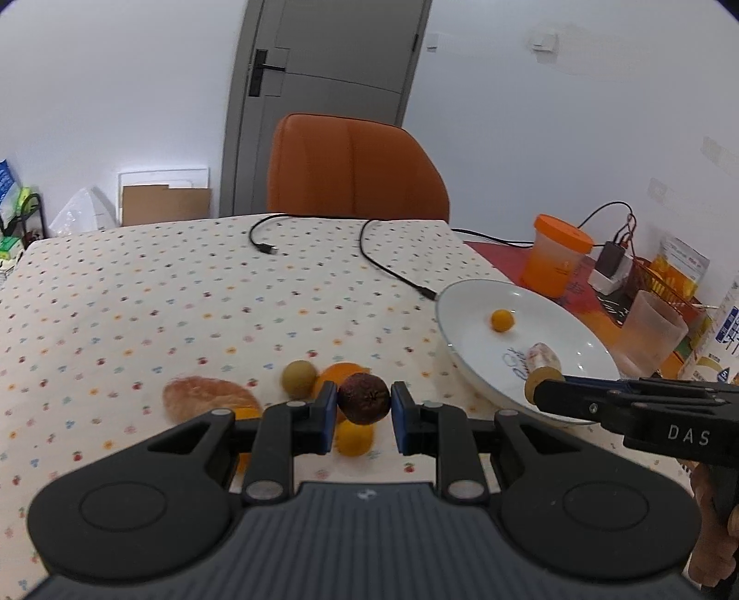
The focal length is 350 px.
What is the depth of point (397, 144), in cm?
72.4
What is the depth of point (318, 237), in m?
0.462
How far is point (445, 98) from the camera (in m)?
1.314
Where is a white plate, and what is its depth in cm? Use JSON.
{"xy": [488, 357], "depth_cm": 31.3}
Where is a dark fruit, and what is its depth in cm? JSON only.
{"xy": [363, 399], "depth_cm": 14.0}
